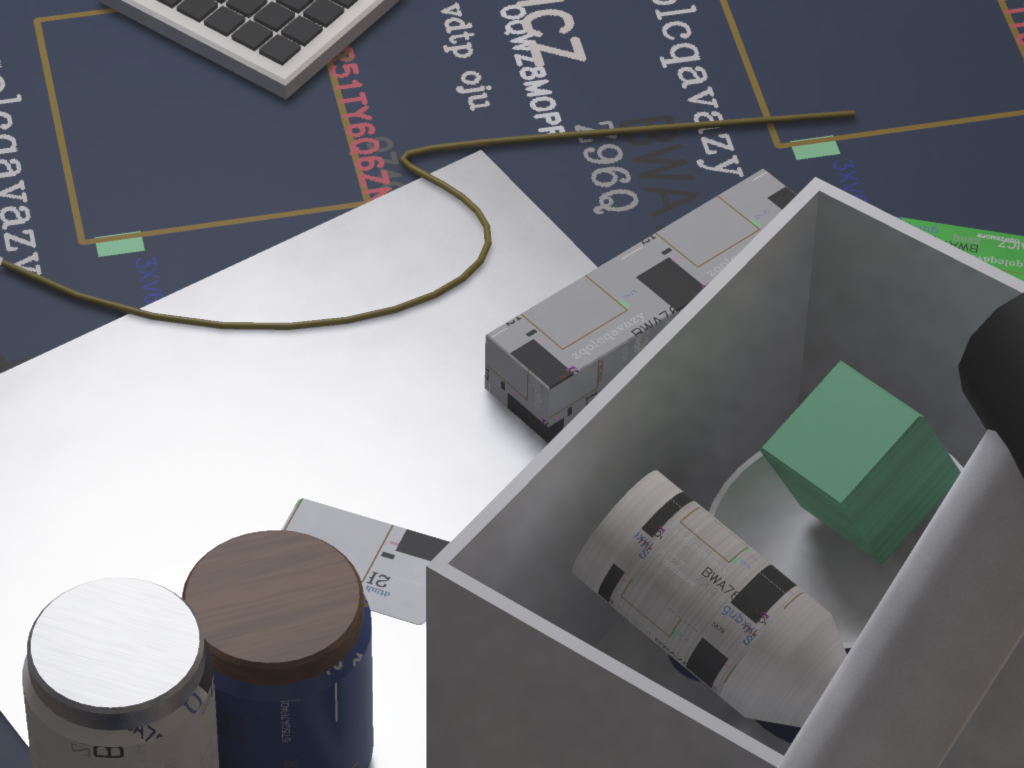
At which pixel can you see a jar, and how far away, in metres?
[286,651], 1.787 metres

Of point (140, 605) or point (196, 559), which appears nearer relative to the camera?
point (140, 605)

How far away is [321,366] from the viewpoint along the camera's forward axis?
81.00 inches

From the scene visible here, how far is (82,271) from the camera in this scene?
2103 mm

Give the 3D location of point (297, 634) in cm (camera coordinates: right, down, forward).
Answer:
(-9.4, 11.0, 179.4)

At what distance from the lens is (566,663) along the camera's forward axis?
1.722 m

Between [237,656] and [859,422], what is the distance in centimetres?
29.2

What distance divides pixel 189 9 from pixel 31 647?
58.0cm

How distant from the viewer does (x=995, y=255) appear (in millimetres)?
2011

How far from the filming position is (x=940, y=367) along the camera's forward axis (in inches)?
75.91

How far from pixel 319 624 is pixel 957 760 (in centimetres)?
40.1

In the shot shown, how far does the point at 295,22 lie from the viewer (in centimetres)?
221.1

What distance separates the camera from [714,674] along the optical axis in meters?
1.757

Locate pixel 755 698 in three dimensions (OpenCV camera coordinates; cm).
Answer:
(10.4, 13.4, 175.0)

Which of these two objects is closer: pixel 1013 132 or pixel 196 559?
pixel 196 559

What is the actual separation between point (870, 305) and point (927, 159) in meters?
0.257

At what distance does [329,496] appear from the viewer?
199.8 cm

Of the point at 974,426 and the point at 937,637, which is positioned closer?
the point at 937,637
